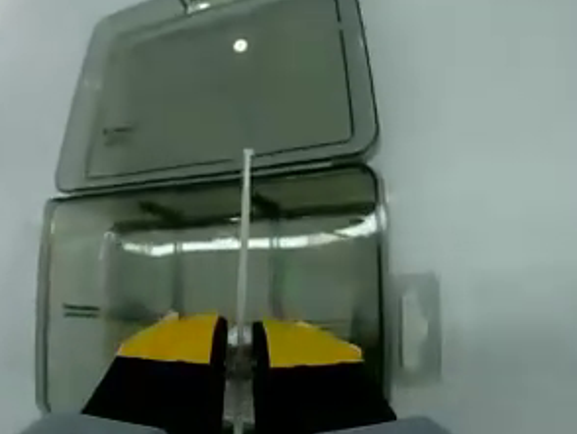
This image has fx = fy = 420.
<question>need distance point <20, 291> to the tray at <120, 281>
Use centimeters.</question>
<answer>9.9</answer>
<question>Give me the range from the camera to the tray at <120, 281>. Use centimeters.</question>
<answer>21.8</answer>
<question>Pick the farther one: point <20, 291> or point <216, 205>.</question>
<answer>point <20, 291></answer>
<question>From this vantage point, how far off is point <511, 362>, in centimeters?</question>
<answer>15.1</answer>
